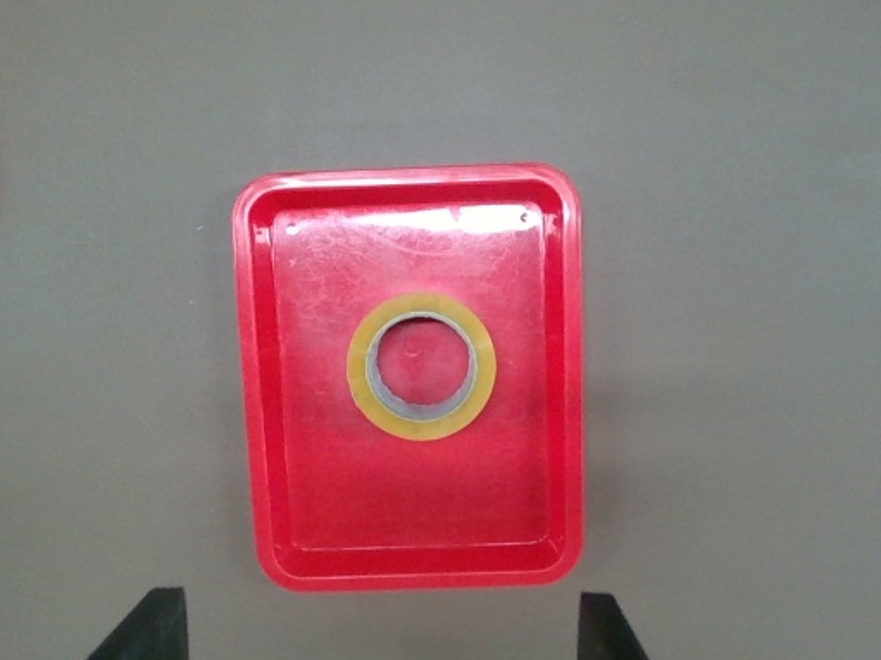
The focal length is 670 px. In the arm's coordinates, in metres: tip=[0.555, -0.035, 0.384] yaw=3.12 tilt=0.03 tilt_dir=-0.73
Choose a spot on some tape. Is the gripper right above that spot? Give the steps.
Tape: at (421, 367)
Spot straight below the gripper: (426, 392)
Gap right in the image ≈ -0.003 m
Gap up in the image ≈ 0.021 m
Image right, in the arm's axes = (cos(yaw), sin(yaw)) = (cos(3.12), sin(3.12)) = (-1.000, 0.022)
Image up, in the arm's axes = (-sin(yaw), cos(yaw)) = (-0.022, -1.000)
Move = gap right · image right + gap up · image up = -0.003 · (-1.000, 0.022) + 0.021 · (-0.022, -1.000) = (0.003, -0.021) m
New position = tip + move = (0.555, -0.035) + (0.003, -0.021) = (0.558, -0.056) m
Length of the move = √(0.003² + (-0.021)²) = 0.021 m
Lined up (within 0.02 m)? 0.021 ≥ 0.02, so no
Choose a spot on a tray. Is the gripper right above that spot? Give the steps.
Tray: at (262, 381)
Spot straight below the gripper: (426, 392)
Gap right in the image ≈ -0.128 m
Gap up in the image ≈ 0.013 m
Image right, in the arm's axes = (cos(yaw), sin(yaw)) = (cos(3.12), sin(3.12)) = (-1.000, 0.022)
Image up, in the arm's axes = (-sin(yaw), cos(yaw)) = (-0.022, -1.000)
Move = gap right · image right + gap up · image up = -0.128 · (-1.000, 0.022) + 0.013 · (-0.022, -1.000) = (0.128, -0.016) m
New position = tip + move = (0.555, -0.035) + (0.128, -0.016) = (0.683, -0.051) m
Length of the move = √(0.128² + (-0.016)²) = 0.129 m
Lined up (within 0.02 m)? 0.129 ≥ 0.02, so no
